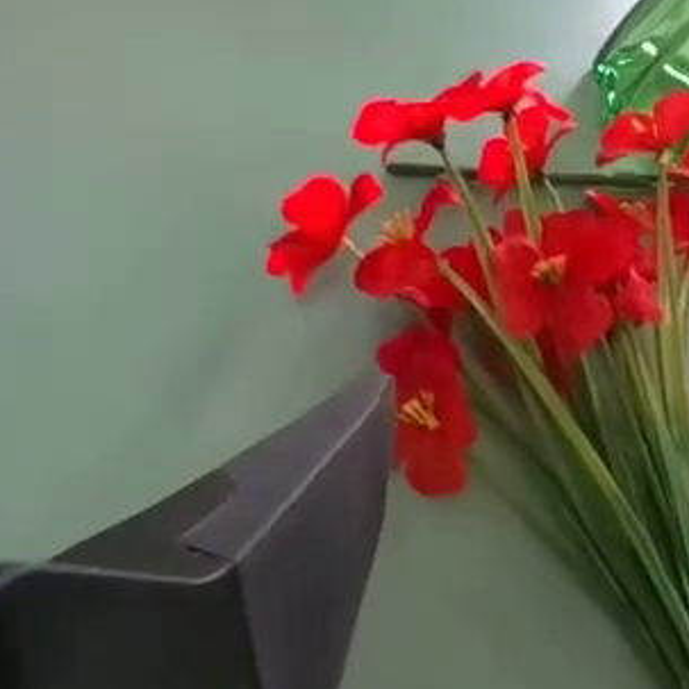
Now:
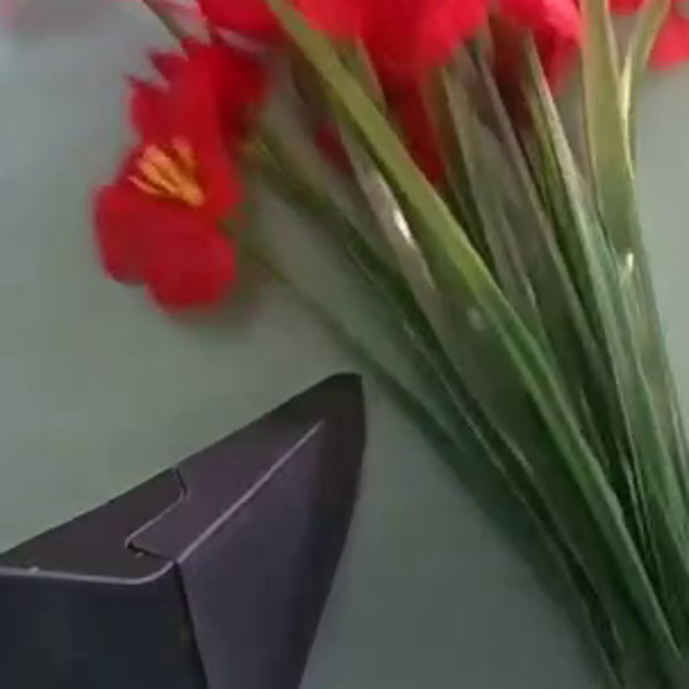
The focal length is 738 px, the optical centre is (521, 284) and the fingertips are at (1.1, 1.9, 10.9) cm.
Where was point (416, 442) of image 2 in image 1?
[565, 576]
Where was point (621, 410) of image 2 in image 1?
[684, 547]
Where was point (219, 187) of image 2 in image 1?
[448, 420]
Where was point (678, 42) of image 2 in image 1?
out of view
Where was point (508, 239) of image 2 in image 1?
[618, 450]
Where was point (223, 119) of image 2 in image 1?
[447, 370]
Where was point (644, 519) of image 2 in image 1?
out of view
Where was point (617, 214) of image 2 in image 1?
[682, 427]
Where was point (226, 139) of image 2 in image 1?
[451, 386]
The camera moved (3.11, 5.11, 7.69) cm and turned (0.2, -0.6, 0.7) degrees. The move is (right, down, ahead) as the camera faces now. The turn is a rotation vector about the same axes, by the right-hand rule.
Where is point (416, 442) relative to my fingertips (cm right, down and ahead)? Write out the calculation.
Same point in image 1: (565, 576)
Lens distortion: small
Without the rotation = (565, 576) rotated by (-0.2, 0.6, -0.7) degrees = (576, 579)
Parallax in x = 576 - 416 = 160 px
Pixels from centre = 576 - 521 = 55 px
Depth = (focal length * move right - pixels from centre * move ahead) / parallax = (738 * 3.11 - 55 * 7.69) / 160 = (2295.18 - 422.95) / 160 = 1872.23 / 160 = 11.7 cm
Right of the camera = (x - centre x) * depth / focal length = (416 - 521) * 11.7 / 738 = -1.7 cm
Down from the camera = (y - centre y) * depth / focal length = (442 - 284) * 11.7 / 738 = 2.5 cm
From the fingertips = (right, down, depth) - fingertips = (-1.7, 2.5, 11.7) - (1.1, 1.9, 10.9) = (-2.8, 0.6, 0.8) cm
Would closing now pinch that exact spot? maybe
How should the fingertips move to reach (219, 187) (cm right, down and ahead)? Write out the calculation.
Same point in image 1: (448, 420)
Lens distortion: small
Without the rotation = (448, 420) rotated by (-0.2, 0.6, -0.7) degrees = (457, 423)
Parallax in x = 457 - 219 = 238 px
Pixels from centre = 457 - 521 = -64 px
Depth = (focal length * move right - pixels from centre * move ahead) / parallax = (738 * 3.11 - (-64) * 7.69) / 238 = (2295.18 - (-492.16)) / 238 = 2787.34 / 238 = 11.7 cm
Right of the camera = (x - centre x) * depth / focal length = (219 - 521) * 11.7 / 738 = -4.8 cm
Down from the camera = (y - centre y) * depth / focal length = (187 - 284) * 11.7 / 738 = -1.5 cm
From the fingertips = (right, down, depth) - fingertips = (-4.8, -1.5, 11.7) - (1.1, 1.9, 10.9) = (-5.9, -3.4, 0.8) cm
Would closing now pinch that exact spot? no
